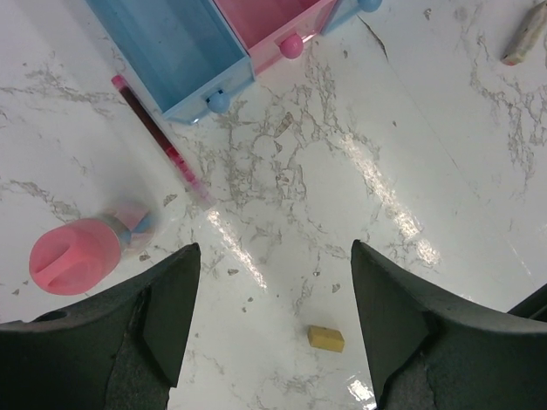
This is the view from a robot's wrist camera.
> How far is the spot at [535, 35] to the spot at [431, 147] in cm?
12.9
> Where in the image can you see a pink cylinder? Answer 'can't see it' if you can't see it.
[77, 254]
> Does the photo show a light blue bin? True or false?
true
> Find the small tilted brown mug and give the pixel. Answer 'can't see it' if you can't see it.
can't see it
